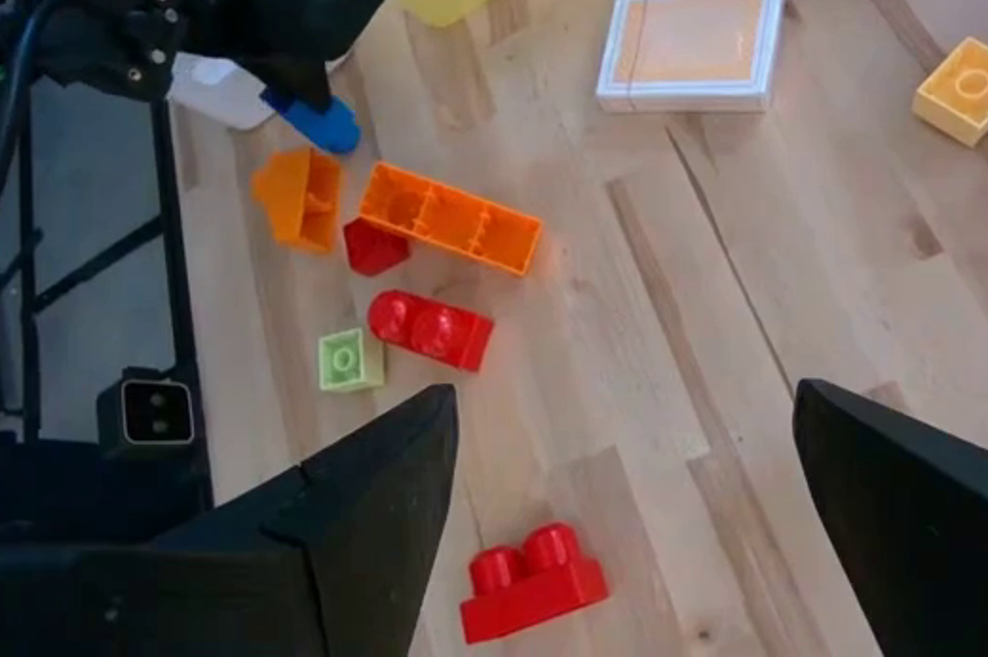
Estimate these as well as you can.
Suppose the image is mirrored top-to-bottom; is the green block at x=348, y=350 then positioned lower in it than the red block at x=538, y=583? Yes
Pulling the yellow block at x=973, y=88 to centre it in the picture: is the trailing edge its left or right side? Right
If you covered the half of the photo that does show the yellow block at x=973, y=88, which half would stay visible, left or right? Left
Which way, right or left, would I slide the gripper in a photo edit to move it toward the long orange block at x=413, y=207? Left
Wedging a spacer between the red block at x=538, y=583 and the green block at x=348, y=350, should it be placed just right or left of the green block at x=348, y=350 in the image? Right
